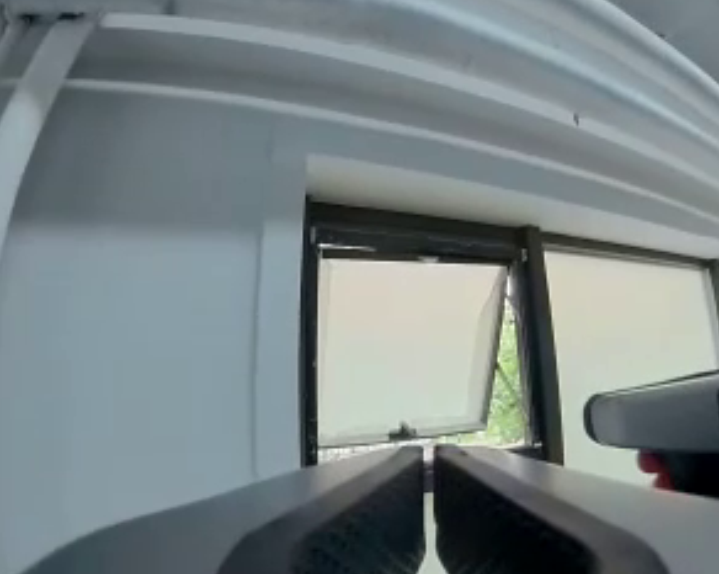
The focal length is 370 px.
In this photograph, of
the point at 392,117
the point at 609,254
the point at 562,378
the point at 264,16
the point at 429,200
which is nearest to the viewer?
the point at 264,16

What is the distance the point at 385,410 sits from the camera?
4.706 ft

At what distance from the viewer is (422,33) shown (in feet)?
2.47

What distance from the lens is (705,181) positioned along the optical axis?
1307 mm

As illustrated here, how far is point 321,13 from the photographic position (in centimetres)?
70.2

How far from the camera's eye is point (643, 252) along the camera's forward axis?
5.248 feet

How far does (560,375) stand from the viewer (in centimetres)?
137.1

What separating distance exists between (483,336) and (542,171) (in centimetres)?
73.0

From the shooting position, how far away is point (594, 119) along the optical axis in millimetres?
955

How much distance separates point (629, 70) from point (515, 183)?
50.1cm

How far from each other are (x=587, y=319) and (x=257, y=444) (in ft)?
4.71

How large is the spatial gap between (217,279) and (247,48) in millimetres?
602

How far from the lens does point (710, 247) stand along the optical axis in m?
1.54

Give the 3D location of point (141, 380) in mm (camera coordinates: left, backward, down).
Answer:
(470, -758, 200)

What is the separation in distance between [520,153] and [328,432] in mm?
1227

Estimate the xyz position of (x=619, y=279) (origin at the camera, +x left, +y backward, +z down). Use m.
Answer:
(-1.283, -1.568, -0.030)

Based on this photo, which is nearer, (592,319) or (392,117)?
(392,117)

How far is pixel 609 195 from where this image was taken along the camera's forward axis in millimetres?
1238

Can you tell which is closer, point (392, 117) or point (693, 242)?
point (392, 117)

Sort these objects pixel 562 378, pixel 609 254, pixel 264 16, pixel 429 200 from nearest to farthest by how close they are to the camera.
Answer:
pixel 264 16, pixel 429 200, pixel 562 378, pixel 609 254

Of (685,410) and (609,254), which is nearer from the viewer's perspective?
(685,410)

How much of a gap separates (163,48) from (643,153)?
1728 mm

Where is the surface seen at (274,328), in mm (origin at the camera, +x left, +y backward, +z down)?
(191, -841, 94)
